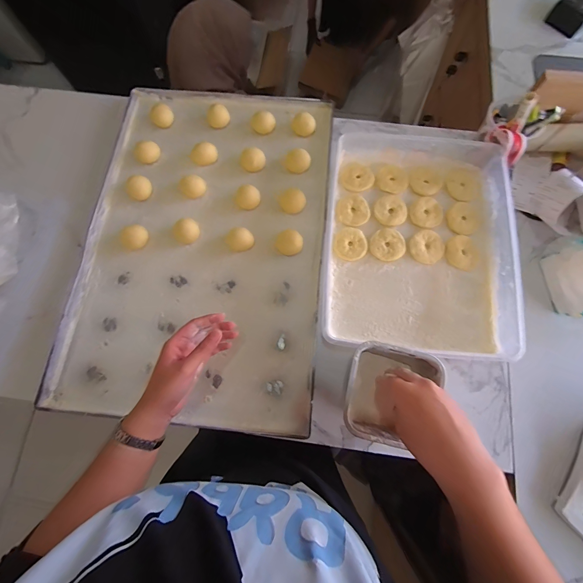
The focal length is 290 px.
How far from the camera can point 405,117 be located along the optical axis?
1.026 meters

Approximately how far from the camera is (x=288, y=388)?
455 mm

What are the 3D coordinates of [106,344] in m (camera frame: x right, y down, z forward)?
(-0.297, 0.085, 0.474)

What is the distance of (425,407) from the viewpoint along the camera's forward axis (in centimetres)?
28.2

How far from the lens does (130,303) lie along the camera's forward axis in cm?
49.4

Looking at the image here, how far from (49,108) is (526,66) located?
98.9cm

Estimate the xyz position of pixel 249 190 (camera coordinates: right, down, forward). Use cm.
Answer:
(-7.4, -17.7, 51.2)

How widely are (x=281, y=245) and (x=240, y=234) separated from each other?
0.074 meters

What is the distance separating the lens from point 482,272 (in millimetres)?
483

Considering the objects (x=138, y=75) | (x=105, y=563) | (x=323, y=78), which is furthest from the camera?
(x=323, y=78)

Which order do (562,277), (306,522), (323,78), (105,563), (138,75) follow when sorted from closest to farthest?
1. (105,563)
2. (306,522)
3. (562,277)
4. (138,75)
5. (323,78)

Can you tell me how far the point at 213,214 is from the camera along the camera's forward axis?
1.733 ft

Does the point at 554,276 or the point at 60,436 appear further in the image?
the point at 60,436

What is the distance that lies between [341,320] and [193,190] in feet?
1.162

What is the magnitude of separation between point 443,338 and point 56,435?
156.9 centimetres

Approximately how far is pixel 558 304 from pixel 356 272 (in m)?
0.328

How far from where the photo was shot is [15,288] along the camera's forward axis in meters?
0.512

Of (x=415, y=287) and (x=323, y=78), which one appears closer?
(x=415, y=287)

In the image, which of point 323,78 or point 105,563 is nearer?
point 105,563

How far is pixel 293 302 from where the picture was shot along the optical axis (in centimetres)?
49.1

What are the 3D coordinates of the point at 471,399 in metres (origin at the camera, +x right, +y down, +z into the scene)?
(0.277, 0.167, 0.446)

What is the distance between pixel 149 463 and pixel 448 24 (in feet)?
4.125

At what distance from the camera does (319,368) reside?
0.457m
